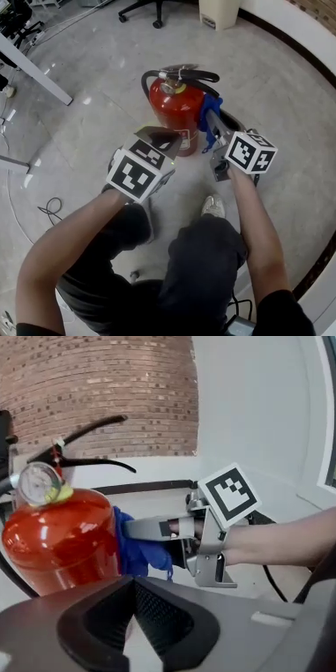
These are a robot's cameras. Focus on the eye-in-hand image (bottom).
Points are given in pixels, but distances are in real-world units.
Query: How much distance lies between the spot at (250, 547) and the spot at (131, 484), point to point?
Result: 47.7 inches
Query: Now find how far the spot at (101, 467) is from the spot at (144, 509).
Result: 22.8 inches
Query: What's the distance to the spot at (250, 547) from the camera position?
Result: 6.9 inches
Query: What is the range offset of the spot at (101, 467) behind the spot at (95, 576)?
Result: 39.4 inches
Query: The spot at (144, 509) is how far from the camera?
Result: 40.5 inches
